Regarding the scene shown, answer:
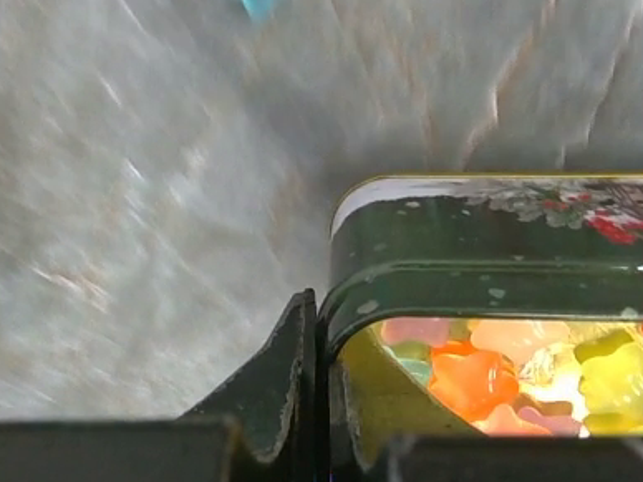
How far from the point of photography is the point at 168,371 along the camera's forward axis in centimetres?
20.8

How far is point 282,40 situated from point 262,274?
6.6cm

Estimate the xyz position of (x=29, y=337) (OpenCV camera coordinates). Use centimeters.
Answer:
(-9.5, 3.1, 21.2)

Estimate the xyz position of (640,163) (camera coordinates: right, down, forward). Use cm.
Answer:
(7.7, -1.9, 15.5)

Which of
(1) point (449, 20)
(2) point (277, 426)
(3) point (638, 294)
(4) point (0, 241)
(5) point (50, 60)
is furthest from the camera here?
(4) point (0, 241)

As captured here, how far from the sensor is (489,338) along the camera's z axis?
0.151 meters

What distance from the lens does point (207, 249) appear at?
0.611 ft

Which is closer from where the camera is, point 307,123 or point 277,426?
point 277,426

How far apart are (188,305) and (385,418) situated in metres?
0.127

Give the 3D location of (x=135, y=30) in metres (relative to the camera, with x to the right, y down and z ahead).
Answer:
(-0.047, -0.053, 0.163)

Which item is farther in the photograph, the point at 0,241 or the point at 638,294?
the point at 0,241

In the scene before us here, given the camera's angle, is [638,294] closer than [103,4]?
Yes

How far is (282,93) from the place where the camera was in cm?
16.3

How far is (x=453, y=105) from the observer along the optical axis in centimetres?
15.7

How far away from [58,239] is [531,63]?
0.140m

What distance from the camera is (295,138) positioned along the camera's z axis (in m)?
0.167

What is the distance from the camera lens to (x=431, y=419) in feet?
0.260

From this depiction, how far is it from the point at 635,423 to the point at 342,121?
4.14 inches

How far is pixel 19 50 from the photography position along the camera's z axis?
17.0 centimetres

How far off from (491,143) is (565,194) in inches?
1.23

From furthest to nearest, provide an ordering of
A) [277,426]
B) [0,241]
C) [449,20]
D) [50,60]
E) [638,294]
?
1. [0,241]
2. [50,60]
3. [449,20]
4. [638,294]
5. [277,426]

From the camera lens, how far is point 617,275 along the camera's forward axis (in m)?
0.108

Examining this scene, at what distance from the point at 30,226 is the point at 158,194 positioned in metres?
0.043
